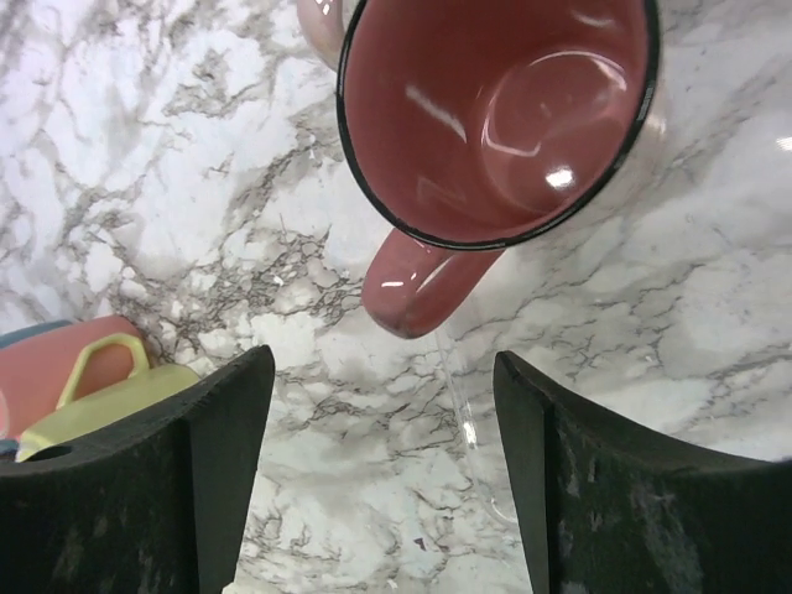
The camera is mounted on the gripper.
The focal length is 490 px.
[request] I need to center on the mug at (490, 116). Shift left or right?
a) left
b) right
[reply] b
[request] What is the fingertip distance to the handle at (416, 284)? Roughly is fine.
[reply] 3cm
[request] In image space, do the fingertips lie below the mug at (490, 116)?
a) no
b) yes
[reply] b
